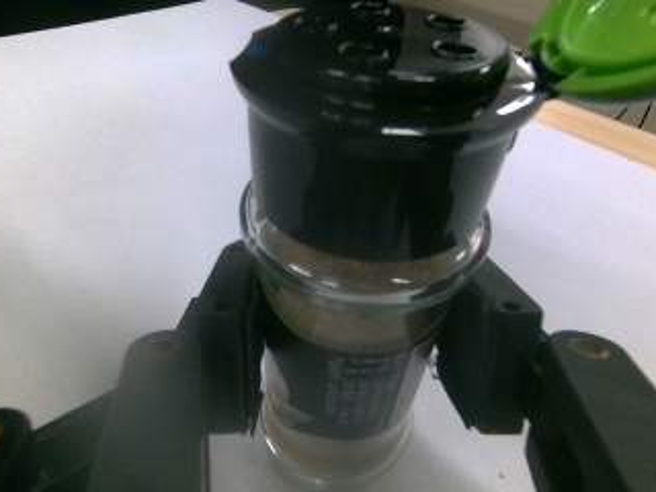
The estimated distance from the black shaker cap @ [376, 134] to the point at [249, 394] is 49 mm.
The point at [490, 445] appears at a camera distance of 126 mm.
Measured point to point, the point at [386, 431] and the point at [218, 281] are 43 mm apart.
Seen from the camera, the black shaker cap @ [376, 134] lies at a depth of 44 mm.
